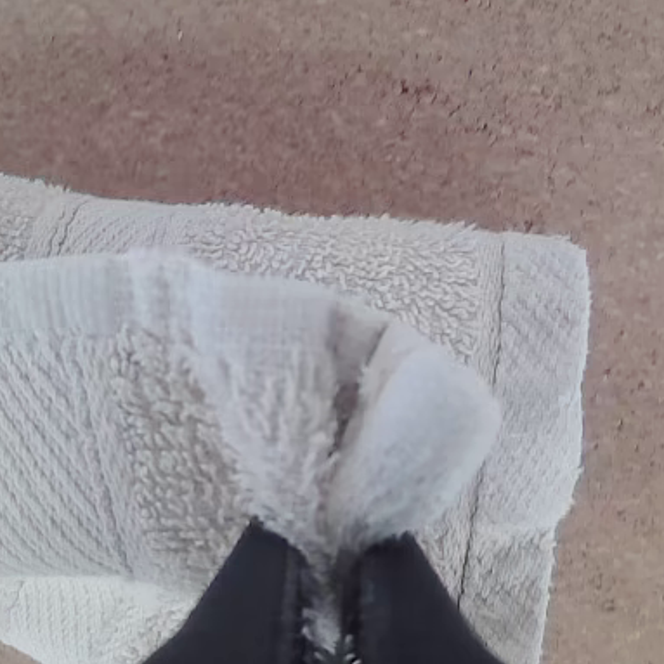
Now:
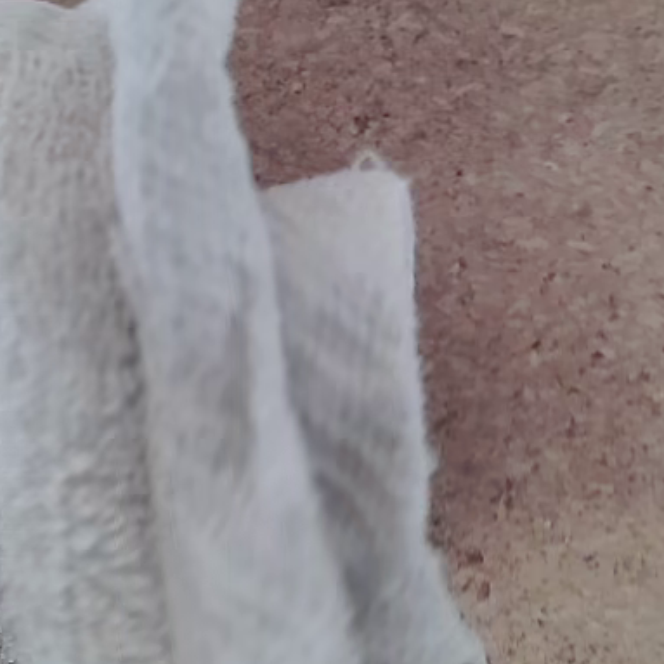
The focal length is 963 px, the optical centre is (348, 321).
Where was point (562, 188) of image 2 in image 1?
[634, 282]
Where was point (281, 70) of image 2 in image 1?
[486, 180]
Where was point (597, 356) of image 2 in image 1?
[641, 385]
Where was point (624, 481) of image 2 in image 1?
[648, 469]
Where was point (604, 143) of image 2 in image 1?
[660, 262]
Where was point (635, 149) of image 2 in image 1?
out of view
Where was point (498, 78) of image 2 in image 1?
[607, 214]
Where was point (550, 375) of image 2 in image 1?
[612, 392]
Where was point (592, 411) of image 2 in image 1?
[633, 419]
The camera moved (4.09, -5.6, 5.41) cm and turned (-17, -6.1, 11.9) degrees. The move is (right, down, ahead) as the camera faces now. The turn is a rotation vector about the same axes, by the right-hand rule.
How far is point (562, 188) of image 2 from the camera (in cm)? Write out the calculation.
Match in image 1: (634, 282)
Lens distortion: too large to triangulate
Estimated depth ≈ 10.6 cm
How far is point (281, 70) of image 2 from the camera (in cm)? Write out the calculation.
Match in image 1: (486, 180)
Lens distortion: too large to triangulate
Estimated depth ≈ 10.8 cm
